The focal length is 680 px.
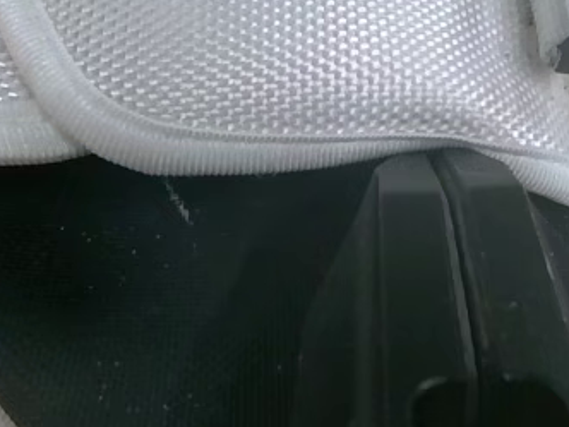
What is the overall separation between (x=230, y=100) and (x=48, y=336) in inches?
1.53

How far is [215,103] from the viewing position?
88 mm

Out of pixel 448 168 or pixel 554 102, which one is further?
pixel 554 102

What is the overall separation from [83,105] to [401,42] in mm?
43

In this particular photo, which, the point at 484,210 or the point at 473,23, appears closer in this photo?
the point at 484,210

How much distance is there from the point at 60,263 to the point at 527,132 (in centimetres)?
6.7

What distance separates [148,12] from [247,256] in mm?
36

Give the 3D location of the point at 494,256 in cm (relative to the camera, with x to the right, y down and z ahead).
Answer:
(1.9, 0.4, 6.1)

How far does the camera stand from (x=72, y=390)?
9.2 cm

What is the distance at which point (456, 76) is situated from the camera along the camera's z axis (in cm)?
9.1

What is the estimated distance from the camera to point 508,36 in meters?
0.101

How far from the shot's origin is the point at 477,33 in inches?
3.84

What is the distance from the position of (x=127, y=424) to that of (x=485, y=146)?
2.28 inches

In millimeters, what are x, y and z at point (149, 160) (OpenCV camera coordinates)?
(-17, -7, 89)

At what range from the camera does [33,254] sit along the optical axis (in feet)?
0.322

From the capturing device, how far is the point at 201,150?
8.8 cm

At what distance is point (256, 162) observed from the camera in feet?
0.288

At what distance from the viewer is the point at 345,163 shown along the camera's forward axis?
0.092m

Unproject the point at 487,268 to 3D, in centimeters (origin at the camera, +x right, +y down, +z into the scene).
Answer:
(1.9, 0.5, 6.1)

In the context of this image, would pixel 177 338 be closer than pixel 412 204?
No
